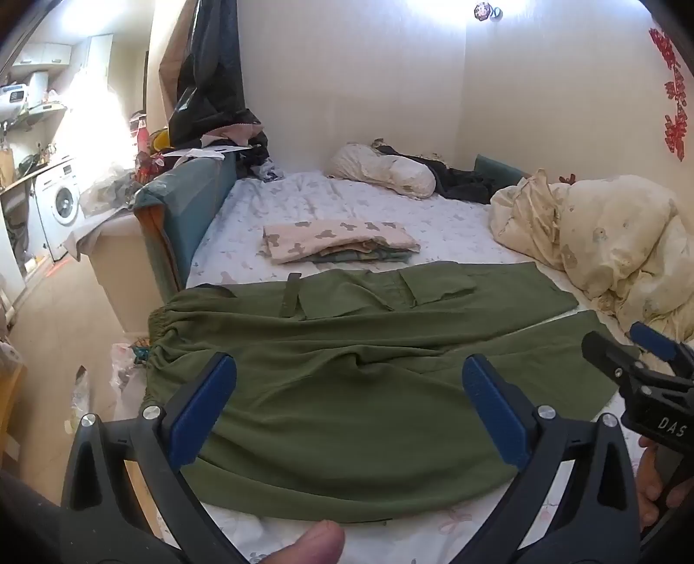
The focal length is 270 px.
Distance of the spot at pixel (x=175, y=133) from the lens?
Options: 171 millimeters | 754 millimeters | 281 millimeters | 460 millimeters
754 millimeters
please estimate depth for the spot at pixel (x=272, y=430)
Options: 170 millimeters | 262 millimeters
262 millimeters
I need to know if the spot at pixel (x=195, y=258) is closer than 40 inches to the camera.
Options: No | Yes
Yes
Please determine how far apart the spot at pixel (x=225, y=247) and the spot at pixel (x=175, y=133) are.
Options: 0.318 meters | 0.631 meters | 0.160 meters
0.631 meters
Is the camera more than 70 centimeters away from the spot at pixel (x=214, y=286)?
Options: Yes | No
No
